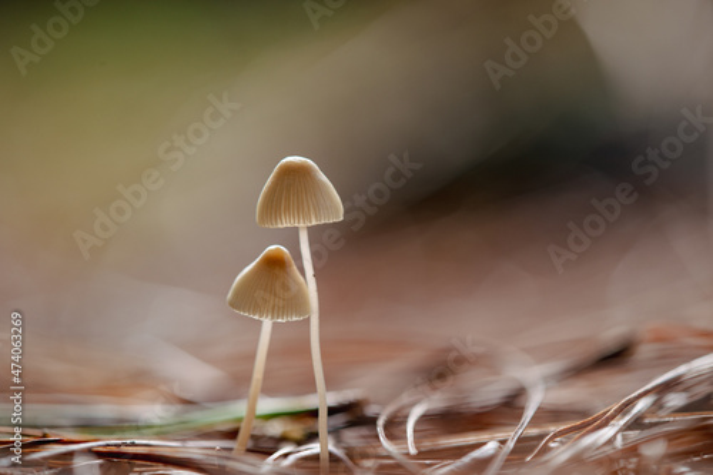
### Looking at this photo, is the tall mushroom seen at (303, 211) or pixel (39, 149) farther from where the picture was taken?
pixel (39, 149)

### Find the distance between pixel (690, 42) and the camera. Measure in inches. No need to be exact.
~8 in

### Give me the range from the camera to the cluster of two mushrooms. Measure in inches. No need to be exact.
~5 in

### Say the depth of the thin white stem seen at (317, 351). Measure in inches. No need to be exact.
~5 in

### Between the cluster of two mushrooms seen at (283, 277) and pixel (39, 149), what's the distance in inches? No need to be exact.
~3 in

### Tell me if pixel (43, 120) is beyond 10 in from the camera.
nope

